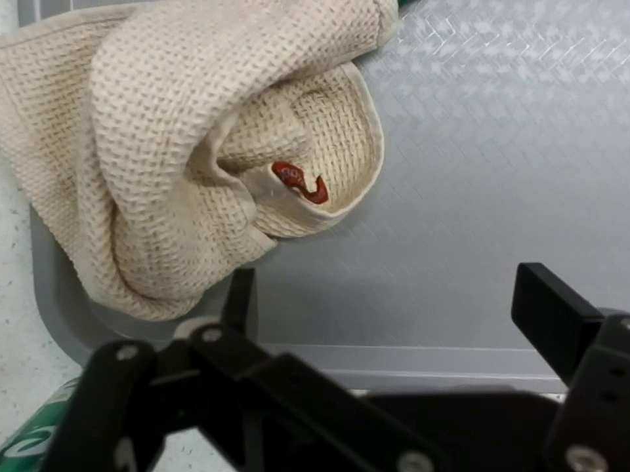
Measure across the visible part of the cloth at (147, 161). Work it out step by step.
Physical span: about 18.8 cm
Endpoints: (17, 177), (381, 134)
Apparent span = sqrt((381 - 17)^2 + (177 - 134)^2) = 367 px
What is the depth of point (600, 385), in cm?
8.5
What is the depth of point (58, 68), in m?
0.24
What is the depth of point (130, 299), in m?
0.23
